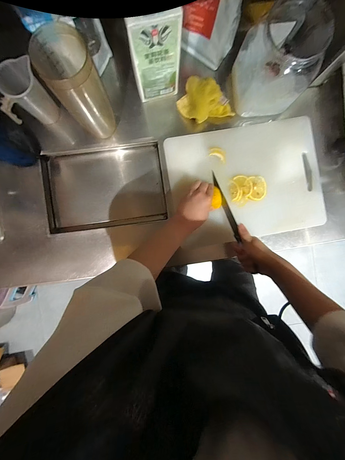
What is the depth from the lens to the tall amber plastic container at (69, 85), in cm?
41.9
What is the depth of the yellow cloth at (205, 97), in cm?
49.3
